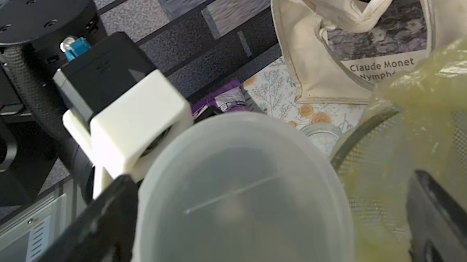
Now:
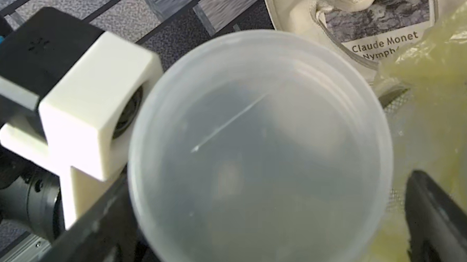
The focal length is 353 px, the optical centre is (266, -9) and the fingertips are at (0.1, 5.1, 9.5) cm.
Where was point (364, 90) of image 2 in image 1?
[358, 109]
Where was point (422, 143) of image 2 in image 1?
[408, 163]
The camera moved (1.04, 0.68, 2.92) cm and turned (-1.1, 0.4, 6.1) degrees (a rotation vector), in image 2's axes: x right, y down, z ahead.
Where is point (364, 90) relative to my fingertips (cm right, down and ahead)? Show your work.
In image 1: (358, 109)
Lens distortion: small
Without the rotation = (358, 109) rotated by (1.1, -0.4, -6.1) degrees = (366, 91)
Shift in x = 366 - 364 = 2 px, too small to triangulate
Depth by eye ≈ 9.2 cm
Right of the camera ≈ 2.5 cm
Down from the camera ≈ 2.4 cm
From the fingertips = (right, down, depth) - fingertips = (2.5, 2.4, 9.2) - (0.1, 5.1, 9.5) = (2.4, -2.7, -0.3) cm
Between the fingers? no
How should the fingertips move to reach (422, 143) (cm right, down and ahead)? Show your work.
In image 1: (408, 163)
Lens distortion: small
Without the rotation = (408, 163) rotated by (1.1, -0.4, -6.1) degrees = (421, 139)
Shift in y = 139 - 143 = -4 px, too small to triangulate
Depth by eye ≈ 25.5 cm
Right of the camera ≈ 11.2 cm
Down from the camera ≈ 10.2 cm
From the fingertips = (right, down, depth) - fingertips = (11.2, 10.2, 25.5) - (0.1, 5.1, 9.5) = (11.1, 5.1, 16.0) cm
Between the fingers? no
